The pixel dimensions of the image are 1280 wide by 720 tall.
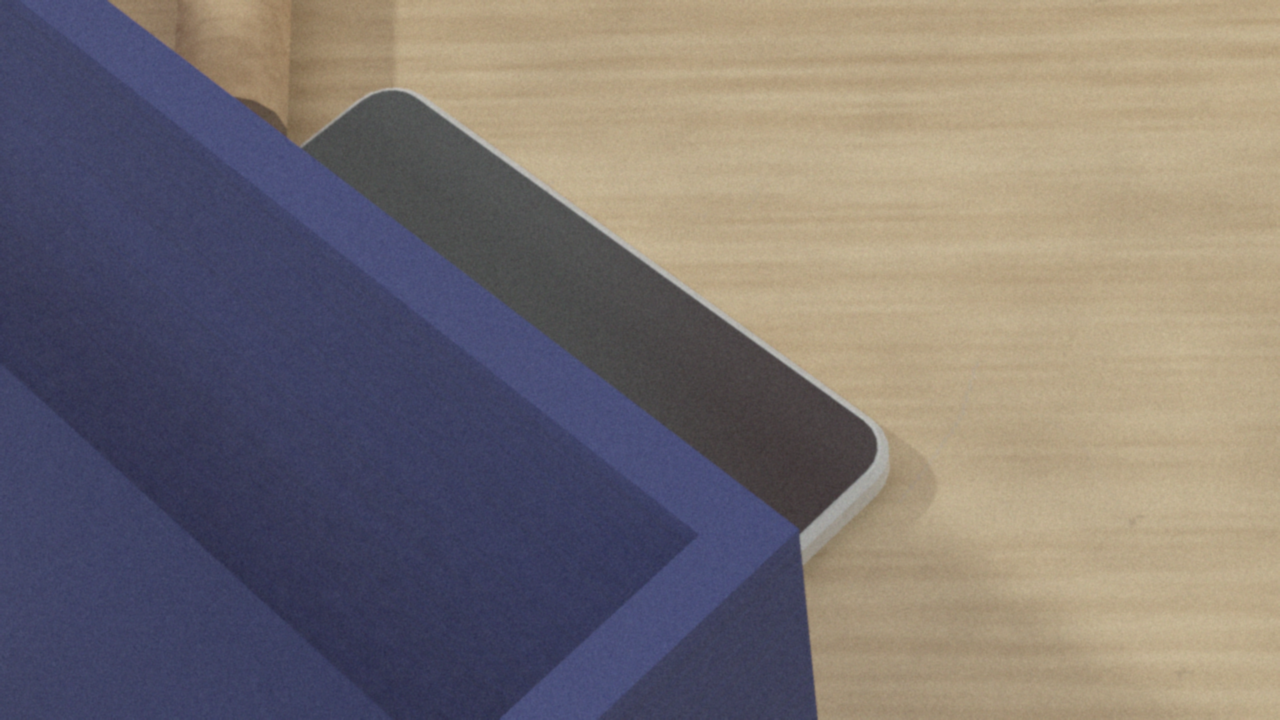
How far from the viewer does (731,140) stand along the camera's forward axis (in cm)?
53.2

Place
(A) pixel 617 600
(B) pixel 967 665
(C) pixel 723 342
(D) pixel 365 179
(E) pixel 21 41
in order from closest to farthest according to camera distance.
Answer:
(A) pixel 617 600 < (E) pixel 21 41 < (B) pixel 967 665 < (C) pixel 723 342 < (D) pixel 365 179

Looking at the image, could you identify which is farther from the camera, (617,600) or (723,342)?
(723,342)

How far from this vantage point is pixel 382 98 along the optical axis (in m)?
0.539

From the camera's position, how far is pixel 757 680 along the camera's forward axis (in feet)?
0.950

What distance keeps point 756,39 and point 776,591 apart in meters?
0.286

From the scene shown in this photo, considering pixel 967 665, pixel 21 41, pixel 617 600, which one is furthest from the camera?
pixel 967 665

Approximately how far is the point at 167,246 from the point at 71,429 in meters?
0.152

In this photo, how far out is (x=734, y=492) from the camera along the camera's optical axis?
10.96 inches

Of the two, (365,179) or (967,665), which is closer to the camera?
(967,665)

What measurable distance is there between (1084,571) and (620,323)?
10.3 centimetres

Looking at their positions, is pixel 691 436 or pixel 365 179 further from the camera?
pixel 365 179

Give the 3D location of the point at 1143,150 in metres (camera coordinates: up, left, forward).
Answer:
(0.043, -0.104, 0.519)

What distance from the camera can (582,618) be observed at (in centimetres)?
32.8

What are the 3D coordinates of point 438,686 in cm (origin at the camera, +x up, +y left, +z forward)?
(-5.3, 3.3, 41.3)

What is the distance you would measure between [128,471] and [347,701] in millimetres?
68

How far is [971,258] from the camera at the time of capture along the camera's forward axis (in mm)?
507

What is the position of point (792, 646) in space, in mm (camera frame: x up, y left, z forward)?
(-33, -18, 292)

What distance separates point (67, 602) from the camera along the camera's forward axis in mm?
478

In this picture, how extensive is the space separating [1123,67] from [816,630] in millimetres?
150

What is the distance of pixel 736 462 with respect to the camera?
1.558ft

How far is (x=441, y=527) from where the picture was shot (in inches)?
13.78

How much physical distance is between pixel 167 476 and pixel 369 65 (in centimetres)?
12.9
